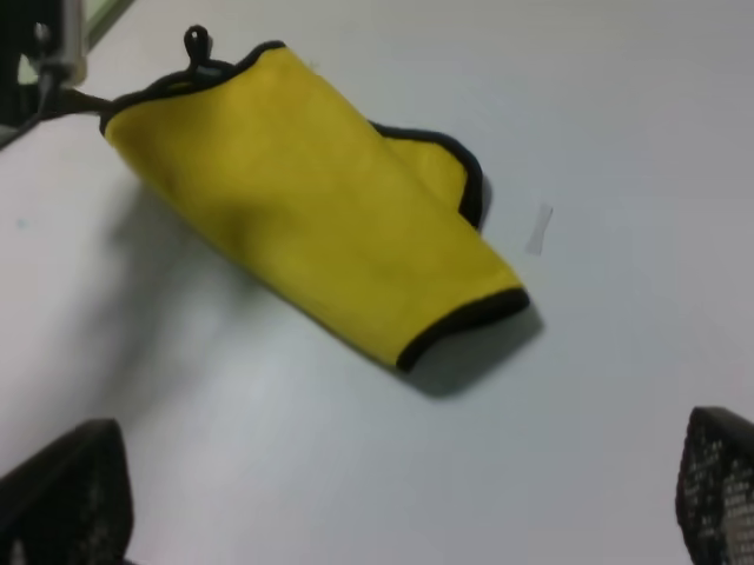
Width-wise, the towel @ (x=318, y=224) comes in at 13 centimeters.
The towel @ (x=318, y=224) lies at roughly 45 centimeters from the camera.
